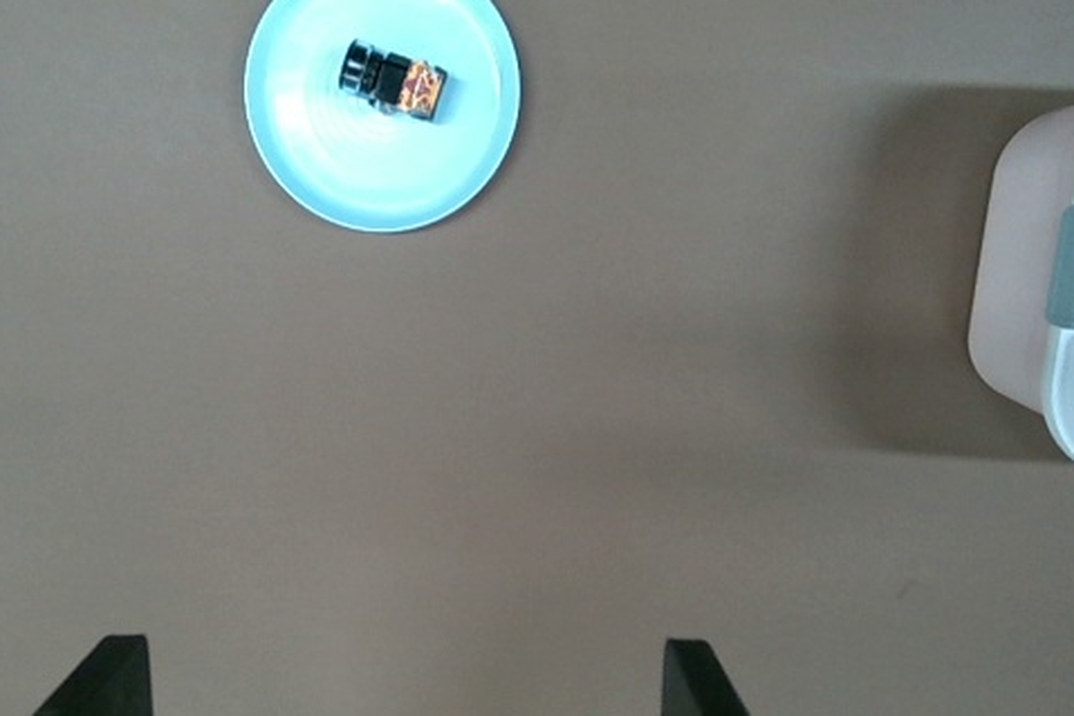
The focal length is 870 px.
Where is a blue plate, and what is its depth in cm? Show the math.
Pixel: (368, 169)
Opposite edges: (245, 88), (519, 88)
Size in pixels = 519 - 245 = 274 px
Physical size ≈ 18.4 cm
Depth = focal length * physical size / size in pixels = 870 * 18.4 / 274 = 58.4 cm
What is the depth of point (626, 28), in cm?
58.5
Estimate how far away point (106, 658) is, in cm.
14.0
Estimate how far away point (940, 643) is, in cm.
65.4
